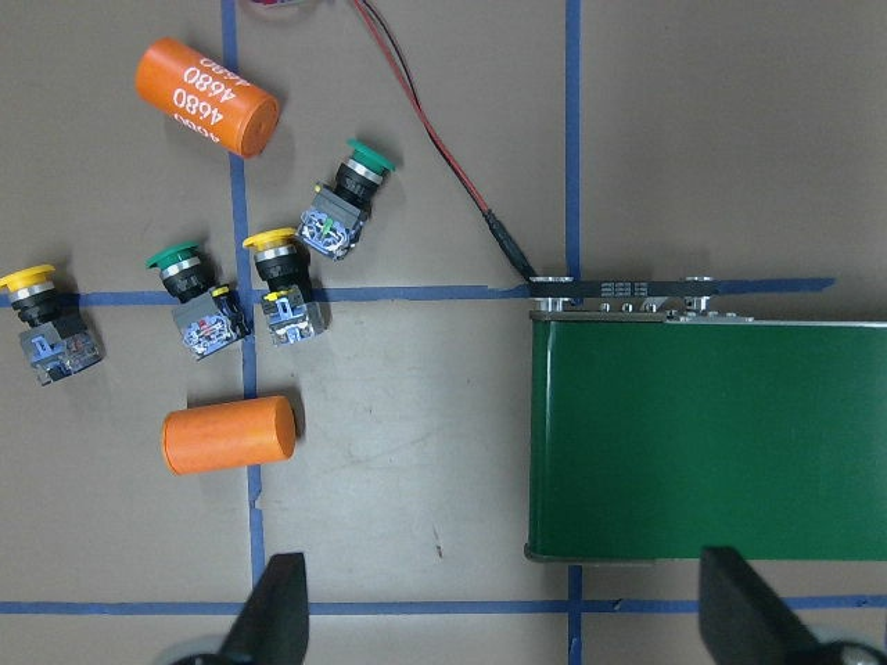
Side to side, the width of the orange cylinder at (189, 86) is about 43 mm.
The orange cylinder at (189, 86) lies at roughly 412 mm from the camera.
